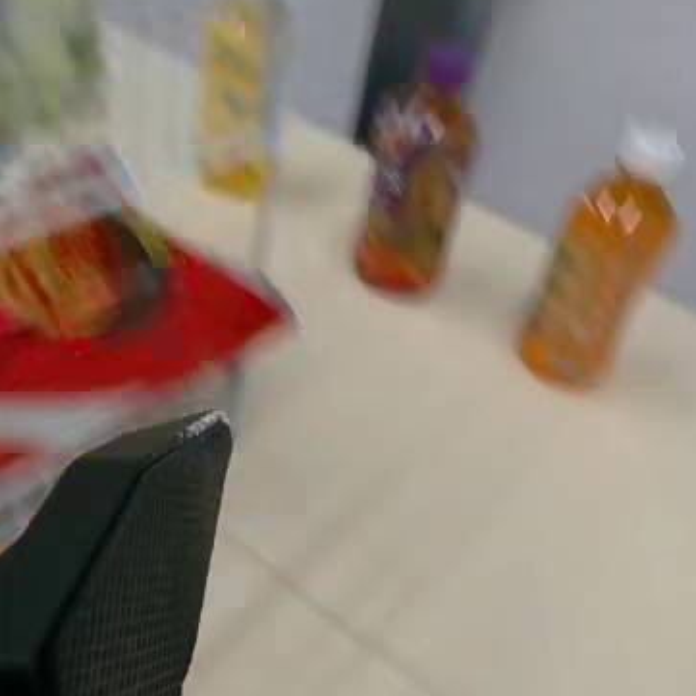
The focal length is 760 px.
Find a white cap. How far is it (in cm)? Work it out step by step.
Location: (650, 153)
Edge pixels: (623, 141), (681, 162)
Apparent size = √((681 - 623)² + (162 - 141)²) = 62 px
Physical size ≈ 3.4 cm
Distance from the camera = focal length × physical size / apparent size = 760 × 3.4 / 62 = 41.7 cm
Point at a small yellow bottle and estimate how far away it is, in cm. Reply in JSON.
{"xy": [247, 31], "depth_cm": 47.2}
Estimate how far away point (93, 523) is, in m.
0.07
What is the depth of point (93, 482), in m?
0.07
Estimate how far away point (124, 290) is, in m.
0.29
